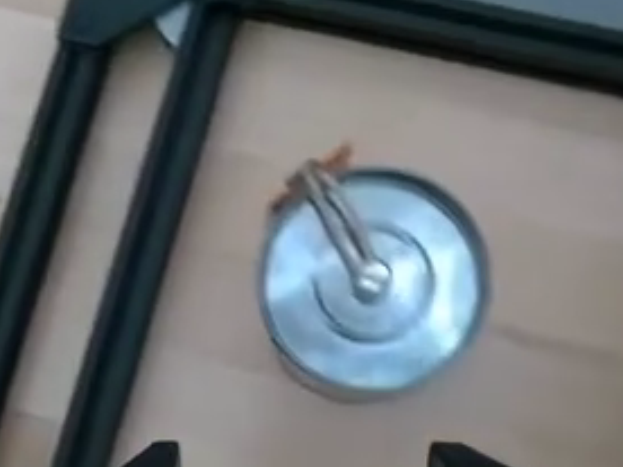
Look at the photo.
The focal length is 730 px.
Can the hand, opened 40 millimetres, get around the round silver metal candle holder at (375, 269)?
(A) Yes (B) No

(B)

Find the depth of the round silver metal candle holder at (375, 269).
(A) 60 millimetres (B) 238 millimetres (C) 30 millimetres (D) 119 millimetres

(B)

